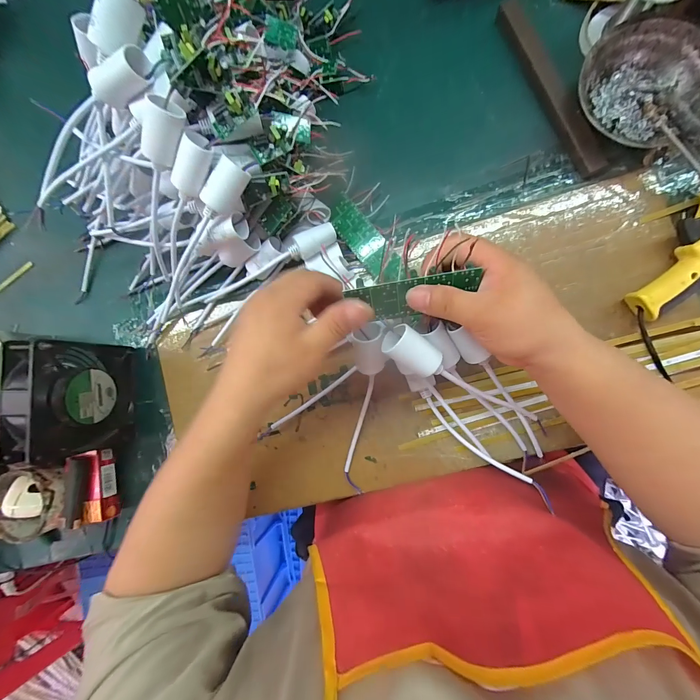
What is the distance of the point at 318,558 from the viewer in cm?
27.4

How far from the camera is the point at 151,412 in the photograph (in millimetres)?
430

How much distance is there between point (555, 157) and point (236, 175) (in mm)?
338

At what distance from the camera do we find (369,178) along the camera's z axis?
37.4 centimetres

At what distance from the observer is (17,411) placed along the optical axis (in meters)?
0.315

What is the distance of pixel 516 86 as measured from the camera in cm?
36.0

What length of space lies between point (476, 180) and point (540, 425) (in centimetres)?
27.7

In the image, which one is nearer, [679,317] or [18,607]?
[679,317]

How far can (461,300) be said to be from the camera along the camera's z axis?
228 mm

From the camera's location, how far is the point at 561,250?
1.121ft

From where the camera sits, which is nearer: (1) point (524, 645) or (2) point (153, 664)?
(1) point (524, 645)

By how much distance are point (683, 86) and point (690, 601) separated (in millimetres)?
461

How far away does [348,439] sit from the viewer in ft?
1.199

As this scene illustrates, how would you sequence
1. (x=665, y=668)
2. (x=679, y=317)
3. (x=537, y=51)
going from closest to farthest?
1. (x=665, y=668)
2. (x=679, y=317)
3. (x=537, y=51)

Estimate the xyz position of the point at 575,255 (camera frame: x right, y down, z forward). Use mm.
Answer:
(241, -101, 341)

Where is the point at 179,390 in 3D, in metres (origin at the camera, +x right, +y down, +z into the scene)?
(-0.217, 0.051, 0.407)

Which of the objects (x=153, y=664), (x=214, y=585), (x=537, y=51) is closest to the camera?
(x=153, y=664)

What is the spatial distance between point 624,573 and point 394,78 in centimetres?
51.4

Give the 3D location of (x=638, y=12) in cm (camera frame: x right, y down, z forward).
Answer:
(28.1, -32.9, 31.1)

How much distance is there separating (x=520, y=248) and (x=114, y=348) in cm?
48.6

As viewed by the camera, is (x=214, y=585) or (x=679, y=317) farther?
(x=679, y=317)

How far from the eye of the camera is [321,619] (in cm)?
21.7

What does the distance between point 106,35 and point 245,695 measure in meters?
0.475
